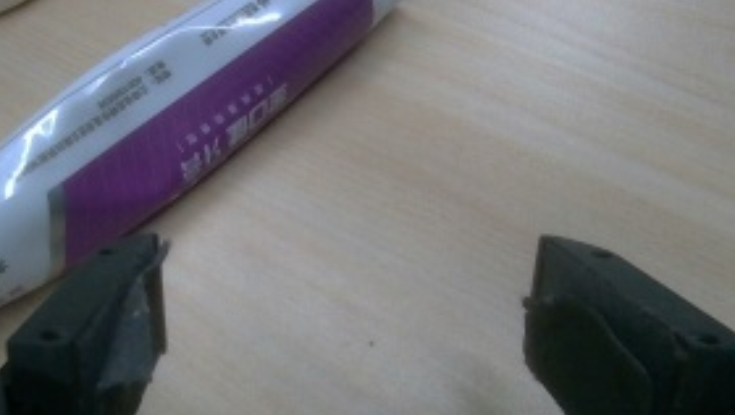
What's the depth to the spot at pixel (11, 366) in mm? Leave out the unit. 60
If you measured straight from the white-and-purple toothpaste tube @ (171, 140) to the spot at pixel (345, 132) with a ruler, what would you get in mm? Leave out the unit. 50
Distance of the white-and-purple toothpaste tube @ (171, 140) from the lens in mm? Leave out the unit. 135
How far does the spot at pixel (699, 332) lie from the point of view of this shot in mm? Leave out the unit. 68
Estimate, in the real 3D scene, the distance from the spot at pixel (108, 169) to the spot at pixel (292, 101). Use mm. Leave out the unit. 61
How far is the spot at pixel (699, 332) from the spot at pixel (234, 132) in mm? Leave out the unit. 110
